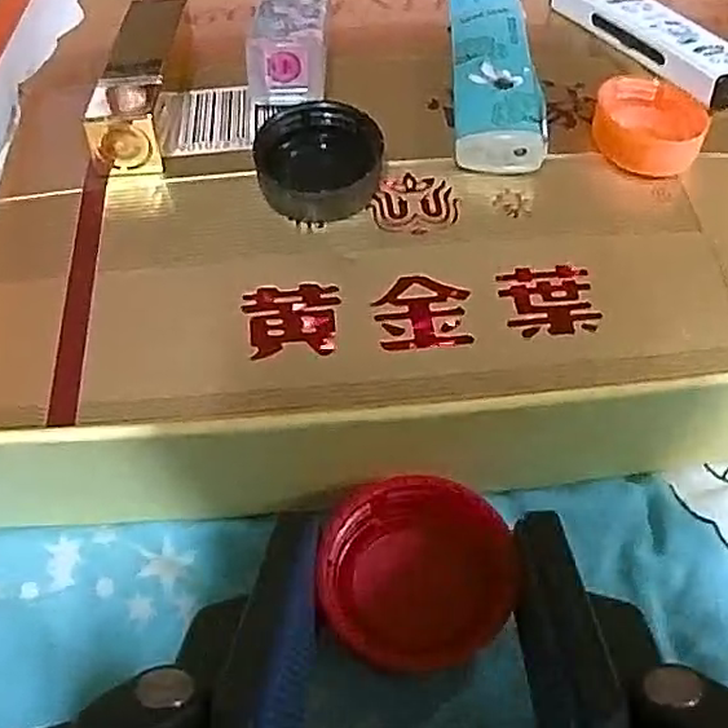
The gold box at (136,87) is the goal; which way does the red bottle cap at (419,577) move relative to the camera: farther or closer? Farther.
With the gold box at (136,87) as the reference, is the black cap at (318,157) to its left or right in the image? Right.
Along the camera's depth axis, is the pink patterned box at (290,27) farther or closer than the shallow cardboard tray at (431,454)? Farther.
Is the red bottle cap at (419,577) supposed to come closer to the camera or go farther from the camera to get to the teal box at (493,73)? Farther.
